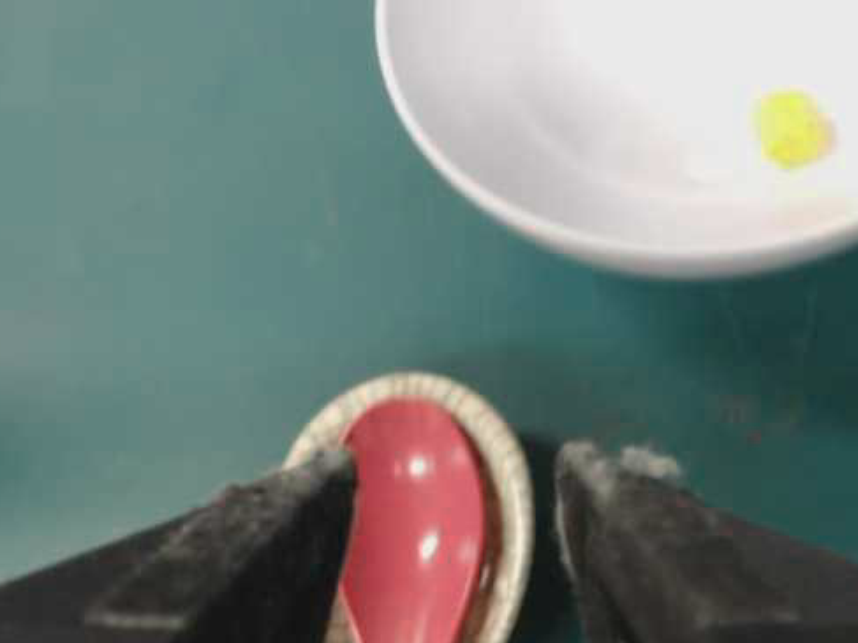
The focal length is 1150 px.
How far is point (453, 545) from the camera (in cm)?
25.8
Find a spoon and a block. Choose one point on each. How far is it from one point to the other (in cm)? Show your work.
Spoon: pixel (418, 531), depth ≈ 26.3 cm
Block: pixel (791, 125), depth ≈ 28.5 cm
Offset in the image plane ≈ 13.5 cm
Depth offset = 28.5 − 26.3 = 2.2 cm
Distance = √(offset in the image plane² + depth offset²) = √(13.5² + 2.2²) = 13.7 cm
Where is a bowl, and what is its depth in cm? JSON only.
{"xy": [497, 161], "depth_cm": 27.2}
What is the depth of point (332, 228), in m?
0.327
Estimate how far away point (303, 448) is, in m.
0.268
